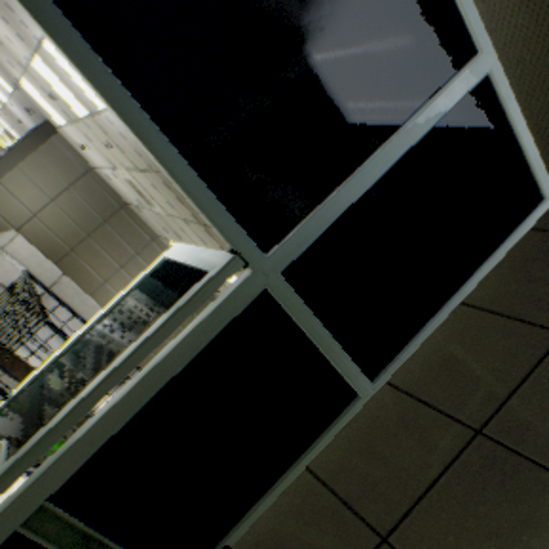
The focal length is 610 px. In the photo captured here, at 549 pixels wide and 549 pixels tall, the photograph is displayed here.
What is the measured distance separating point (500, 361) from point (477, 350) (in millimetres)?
142

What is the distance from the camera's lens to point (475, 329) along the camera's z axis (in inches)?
93.8

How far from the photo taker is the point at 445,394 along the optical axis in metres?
2.20

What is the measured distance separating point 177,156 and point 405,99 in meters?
0.89

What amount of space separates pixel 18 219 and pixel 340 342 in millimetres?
14025

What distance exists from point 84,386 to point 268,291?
2.34 feet

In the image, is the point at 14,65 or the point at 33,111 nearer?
the point at 14,65

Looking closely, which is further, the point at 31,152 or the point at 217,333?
the point at 31,152

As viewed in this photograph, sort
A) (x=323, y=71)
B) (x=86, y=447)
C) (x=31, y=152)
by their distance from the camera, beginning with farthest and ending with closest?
(x=31, y=152), (x=323, y=71), (x=86, y=447)

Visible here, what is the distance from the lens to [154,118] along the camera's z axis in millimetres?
2073

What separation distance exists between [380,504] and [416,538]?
0.23 metres

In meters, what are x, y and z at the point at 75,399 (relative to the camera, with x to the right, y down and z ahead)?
(-0.63, 0.42, 2.10)

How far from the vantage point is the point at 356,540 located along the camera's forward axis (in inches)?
76.1

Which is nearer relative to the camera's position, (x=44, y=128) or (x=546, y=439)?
(x=546, y=439)

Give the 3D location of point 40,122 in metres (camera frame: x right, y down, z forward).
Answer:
(-5.24, -3.33, 16.61)

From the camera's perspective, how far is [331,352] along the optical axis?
2379mm

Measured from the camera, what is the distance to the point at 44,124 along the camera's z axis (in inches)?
596

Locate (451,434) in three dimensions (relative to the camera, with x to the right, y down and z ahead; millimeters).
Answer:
(625, 563, 2024)

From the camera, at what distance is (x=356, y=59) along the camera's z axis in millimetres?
2293

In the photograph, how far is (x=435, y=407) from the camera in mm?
2181

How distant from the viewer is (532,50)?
90.5 inches

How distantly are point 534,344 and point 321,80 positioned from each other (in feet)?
3.91

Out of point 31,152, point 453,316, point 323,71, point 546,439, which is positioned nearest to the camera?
point 546,439
